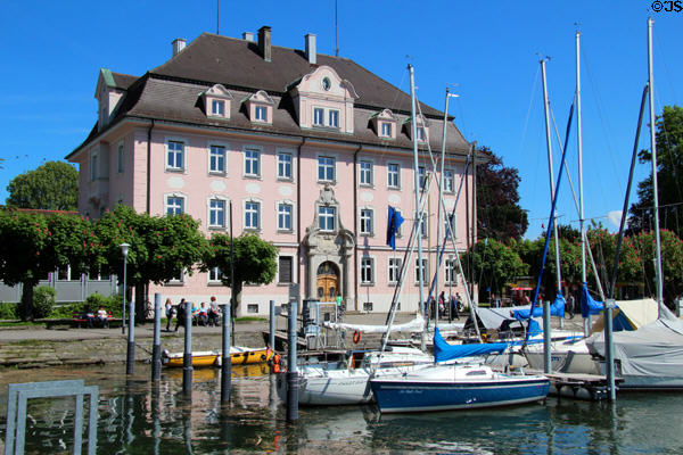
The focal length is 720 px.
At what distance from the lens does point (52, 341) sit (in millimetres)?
29609

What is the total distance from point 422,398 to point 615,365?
7574 mm

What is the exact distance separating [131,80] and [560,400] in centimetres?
3626

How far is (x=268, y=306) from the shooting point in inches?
1761

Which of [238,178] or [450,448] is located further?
[238,178]

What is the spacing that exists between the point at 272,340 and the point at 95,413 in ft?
67.9

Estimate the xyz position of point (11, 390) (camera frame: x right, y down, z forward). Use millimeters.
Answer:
(-4338, 2150, 9438)

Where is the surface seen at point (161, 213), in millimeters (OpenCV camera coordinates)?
(-10594, -835, 42094)

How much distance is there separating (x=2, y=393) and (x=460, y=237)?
36.6m

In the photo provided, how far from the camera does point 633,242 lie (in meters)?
53.5

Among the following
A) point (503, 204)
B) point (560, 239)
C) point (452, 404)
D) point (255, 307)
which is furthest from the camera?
point (503, 204)

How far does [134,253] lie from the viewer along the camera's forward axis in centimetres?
3444

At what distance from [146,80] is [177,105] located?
2319 mm

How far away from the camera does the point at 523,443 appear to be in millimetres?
17656

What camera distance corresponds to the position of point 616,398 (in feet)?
76.2

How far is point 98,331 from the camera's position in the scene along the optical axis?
109ft

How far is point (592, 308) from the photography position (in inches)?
1093

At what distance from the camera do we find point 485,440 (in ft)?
58.6

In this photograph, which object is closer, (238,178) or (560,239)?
(238,178)

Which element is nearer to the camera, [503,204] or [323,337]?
[323,337]

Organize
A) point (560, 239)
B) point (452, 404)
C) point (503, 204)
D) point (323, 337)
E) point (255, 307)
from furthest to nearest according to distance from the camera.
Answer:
point (503, 204) > point (560, 239) > point (255, 307) > point (323, 337) > point (452, 404)

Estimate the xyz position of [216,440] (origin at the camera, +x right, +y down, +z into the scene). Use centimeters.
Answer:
(-296, 508, 1705)

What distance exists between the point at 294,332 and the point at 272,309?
11266mm
